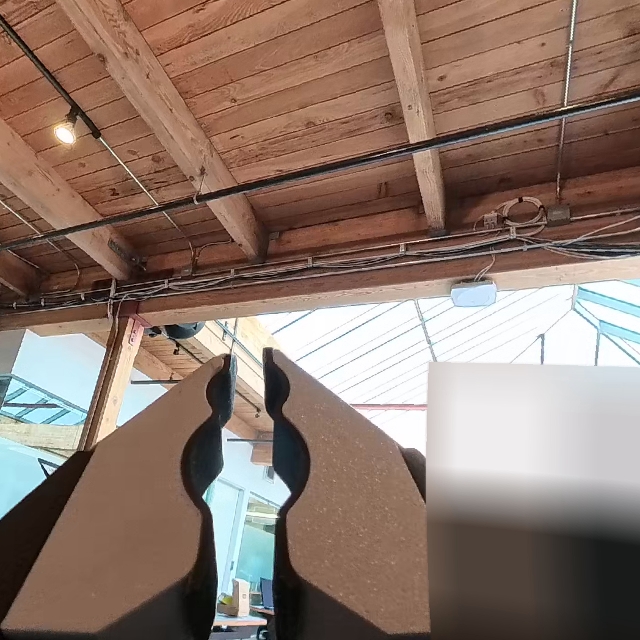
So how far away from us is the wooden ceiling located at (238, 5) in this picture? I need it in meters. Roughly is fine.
Close to 2.46 meters.
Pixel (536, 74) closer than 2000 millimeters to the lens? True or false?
false
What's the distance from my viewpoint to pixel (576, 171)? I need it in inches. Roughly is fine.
Approximately 123 inches.
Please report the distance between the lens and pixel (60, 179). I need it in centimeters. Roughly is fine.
It's 344 centimeters away.
